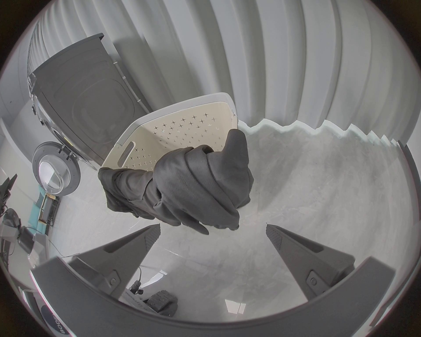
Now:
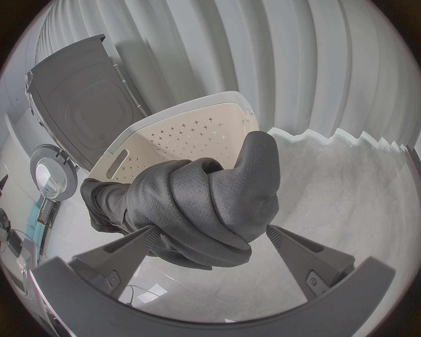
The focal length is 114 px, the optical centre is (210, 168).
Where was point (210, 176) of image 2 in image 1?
[207, 155]
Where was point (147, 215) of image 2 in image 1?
[172, 180]
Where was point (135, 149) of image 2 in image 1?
[140, 141]
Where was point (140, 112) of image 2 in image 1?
[140, 106]
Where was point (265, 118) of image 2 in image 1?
[256, 110]
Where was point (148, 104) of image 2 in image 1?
[147, 98]
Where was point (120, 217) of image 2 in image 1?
[141, 191]
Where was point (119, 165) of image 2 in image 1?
[127, 156]
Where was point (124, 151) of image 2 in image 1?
[131, 142]
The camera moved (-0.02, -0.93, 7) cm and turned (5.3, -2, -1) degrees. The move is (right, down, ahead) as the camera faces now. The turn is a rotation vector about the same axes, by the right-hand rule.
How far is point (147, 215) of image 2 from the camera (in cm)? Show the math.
Match in image 1: (172, 180)
Lens distortion: too large to triangulate
Estimated depth ≈ 7.7 cm
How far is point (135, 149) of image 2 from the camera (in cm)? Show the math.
Match in image 1: (140, 141)
Lens distortion: too large to triangulate
Estimated depth ≈ 34.7 cm
